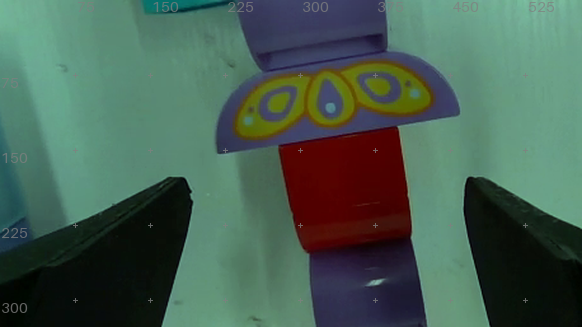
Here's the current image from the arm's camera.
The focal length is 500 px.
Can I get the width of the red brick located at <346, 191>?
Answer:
Approximately 1.2in
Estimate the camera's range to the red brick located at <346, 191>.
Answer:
Approximately 5.3in
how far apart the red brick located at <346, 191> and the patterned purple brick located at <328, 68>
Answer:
Approximately 1.3in
